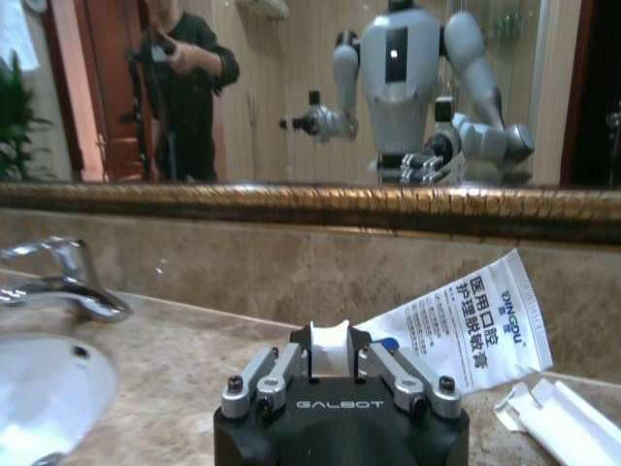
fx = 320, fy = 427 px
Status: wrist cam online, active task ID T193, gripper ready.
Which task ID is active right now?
T193

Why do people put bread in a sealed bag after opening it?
It keeps the bread from drying out and going stale too quickly.

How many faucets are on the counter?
There is one faucet on the counter.

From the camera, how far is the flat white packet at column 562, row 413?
Approximately 32.2 centimeters

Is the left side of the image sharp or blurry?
The left side looks blurry, especially around the basin.

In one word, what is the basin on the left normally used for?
Washing

